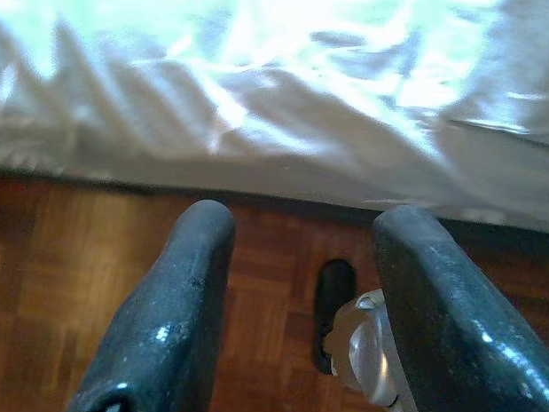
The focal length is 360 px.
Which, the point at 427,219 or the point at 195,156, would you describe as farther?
the point at 195,156

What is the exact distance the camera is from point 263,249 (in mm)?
689

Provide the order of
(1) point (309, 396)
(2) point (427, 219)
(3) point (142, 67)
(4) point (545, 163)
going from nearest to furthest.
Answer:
1. (2) point (427, 219)
2. (4) point (545, 163)
3. (3) point (142, 67)
4. (1) point (309, 396)

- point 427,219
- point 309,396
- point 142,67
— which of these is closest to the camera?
point 427,219

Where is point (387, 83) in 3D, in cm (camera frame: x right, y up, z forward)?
(8.3, 9.0, 26.2)

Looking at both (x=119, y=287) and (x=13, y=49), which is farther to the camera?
(x=119, y=287)

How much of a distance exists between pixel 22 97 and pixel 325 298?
0.52 meters

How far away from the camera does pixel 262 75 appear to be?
26.9 cm

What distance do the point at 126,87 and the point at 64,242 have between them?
555mm

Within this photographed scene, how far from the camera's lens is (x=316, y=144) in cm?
26.7

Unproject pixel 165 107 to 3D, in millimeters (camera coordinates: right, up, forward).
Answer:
(-86, 77, 280)

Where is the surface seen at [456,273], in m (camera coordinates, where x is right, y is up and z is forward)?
(0.034, -0.013, 0.066)

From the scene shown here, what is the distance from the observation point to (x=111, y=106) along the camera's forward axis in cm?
28.3

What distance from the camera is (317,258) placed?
0.68m

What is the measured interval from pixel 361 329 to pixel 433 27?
0.25 metres

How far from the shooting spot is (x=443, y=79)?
25.8 cm

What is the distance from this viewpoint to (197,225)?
0.09m

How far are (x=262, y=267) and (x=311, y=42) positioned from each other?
488 millimetres

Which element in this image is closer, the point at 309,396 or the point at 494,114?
the point at 494,114

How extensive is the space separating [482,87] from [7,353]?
0.91 m

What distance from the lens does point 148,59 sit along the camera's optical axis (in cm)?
28.0

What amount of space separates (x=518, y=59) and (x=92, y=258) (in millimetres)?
731

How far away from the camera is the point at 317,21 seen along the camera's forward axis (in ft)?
0.88
